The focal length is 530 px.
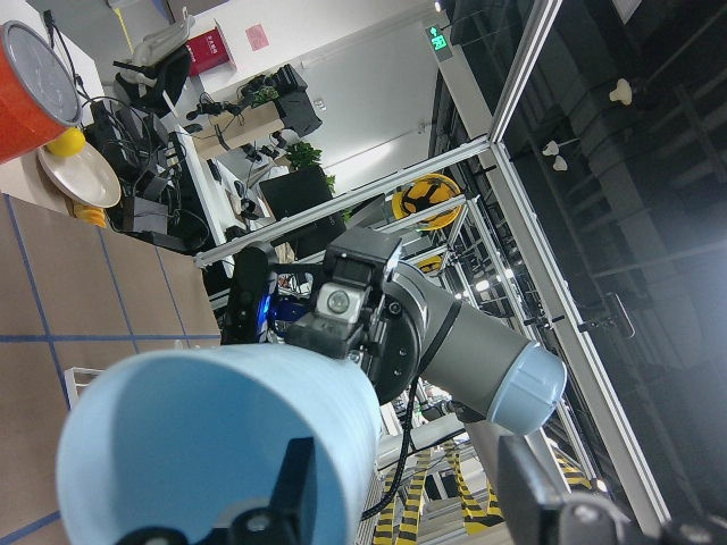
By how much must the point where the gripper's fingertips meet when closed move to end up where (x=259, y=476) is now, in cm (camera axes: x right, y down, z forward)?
(-5.1, 1.6, 3.2)

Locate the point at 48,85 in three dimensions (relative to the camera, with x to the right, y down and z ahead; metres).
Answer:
(-0.479, -0.285, 0.789)

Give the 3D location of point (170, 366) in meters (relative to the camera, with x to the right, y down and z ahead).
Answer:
(-0.056, 0.026, 0.150)

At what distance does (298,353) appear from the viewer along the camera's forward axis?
0.166 m

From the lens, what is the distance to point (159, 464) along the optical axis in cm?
16.2

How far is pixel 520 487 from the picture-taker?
13.2 cm

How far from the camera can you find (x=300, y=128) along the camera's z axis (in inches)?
93.07

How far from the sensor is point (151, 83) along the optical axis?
8.183 ft

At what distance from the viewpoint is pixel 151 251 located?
125.4 centimetres

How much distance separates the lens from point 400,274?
1.347 feet

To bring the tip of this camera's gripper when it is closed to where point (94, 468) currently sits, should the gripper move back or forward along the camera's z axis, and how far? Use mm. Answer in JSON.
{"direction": "back", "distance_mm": 19}

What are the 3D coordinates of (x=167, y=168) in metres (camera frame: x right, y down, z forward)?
(-0.519, -0.277, 1.374)

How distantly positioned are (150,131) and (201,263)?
376 mm

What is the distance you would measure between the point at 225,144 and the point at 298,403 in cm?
229.0

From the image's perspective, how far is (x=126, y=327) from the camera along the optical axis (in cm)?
100.6

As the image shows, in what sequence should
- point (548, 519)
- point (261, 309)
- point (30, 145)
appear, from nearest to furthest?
point (548, 519) < point (261, 309) < point (30, 145)

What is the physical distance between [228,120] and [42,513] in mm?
1879

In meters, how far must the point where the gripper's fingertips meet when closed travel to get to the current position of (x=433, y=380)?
0.277

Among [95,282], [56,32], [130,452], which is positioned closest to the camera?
[130,452]

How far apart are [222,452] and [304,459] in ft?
0.182

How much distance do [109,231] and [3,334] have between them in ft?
1.408

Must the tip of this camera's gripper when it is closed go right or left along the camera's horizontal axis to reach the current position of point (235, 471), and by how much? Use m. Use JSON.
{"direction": "left", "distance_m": 0.058}

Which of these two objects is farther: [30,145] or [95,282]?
[95,282]

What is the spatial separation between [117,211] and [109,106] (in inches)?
10.37

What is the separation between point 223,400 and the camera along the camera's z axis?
18.0 cm

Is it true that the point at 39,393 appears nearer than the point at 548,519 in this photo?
No

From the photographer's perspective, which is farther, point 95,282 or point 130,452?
point 95,282
